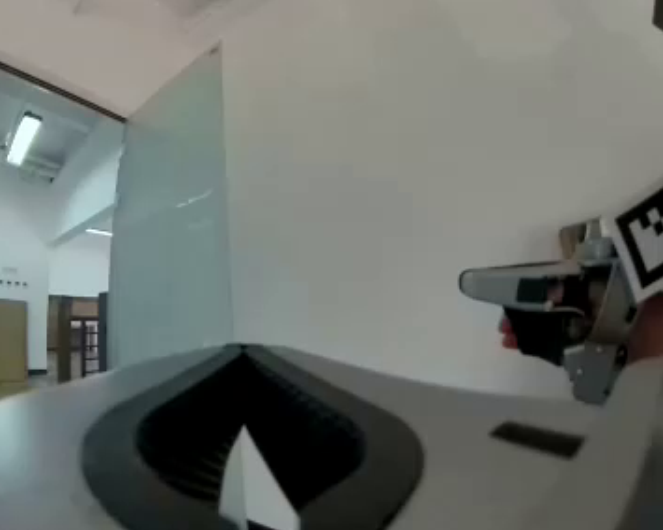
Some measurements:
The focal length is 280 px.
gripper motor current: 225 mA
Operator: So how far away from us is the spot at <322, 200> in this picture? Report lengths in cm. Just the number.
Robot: 110.3
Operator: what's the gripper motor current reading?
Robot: 225 mA
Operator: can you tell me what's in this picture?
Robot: a dark basket-like container with a pale pointed object in front of it sits on a light surface, with a gripper holding a marker tag on the right and a white wall and glass panel behind.
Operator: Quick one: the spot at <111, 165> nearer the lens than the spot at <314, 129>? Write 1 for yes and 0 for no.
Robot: 0
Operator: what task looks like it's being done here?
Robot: maybe putting something in a dark container
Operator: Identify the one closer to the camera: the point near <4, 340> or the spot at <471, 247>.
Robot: spot at <471, 247>
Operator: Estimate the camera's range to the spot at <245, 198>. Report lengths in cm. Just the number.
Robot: 125.5
